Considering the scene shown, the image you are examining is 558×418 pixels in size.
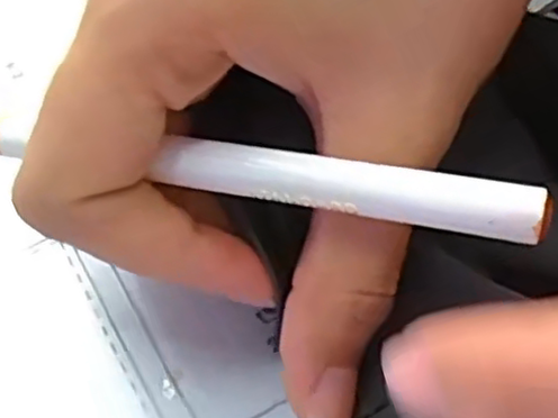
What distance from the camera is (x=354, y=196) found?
0.131m

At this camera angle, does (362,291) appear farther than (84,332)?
No

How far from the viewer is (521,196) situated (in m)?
0.124

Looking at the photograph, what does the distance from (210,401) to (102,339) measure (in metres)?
0.026

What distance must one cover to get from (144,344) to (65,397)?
19 millimetres

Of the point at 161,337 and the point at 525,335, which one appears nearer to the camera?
the point at 525,335

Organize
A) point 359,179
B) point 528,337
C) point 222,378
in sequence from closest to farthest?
point 528,337 < point 359,179 < point 222,378

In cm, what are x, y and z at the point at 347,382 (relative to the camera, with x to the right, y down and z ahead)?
(1.3, 3.3, 14.6)

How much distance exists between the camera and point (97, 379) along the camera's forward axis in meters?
0.158

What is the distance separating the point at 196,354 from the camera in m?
0.161

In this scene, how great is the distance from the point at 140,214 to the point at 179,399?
0.044 m

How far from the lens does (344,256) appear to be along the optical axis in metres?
0.140

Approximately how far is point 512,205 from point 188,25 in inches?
2.30

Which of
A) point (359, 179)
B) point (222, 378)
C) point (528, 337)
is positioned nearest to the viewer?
point (528, 337)

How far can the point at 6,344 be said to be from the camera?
163 millimetres

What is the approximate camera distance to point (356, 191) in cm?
13.1

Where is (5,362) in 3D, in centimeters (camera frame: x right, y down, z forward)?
(-5.7, 3.2, 16.1)

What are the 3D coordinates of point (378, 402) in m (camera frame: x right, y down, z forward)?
(0.019, 0.038, 0.150)

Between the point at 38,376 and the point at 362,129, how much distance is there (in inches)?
3.32

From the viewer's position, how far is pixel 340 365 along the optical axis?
0.144 metres

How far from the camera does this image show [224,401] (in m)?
0.156

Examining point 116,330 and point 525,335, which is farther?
point 116,330
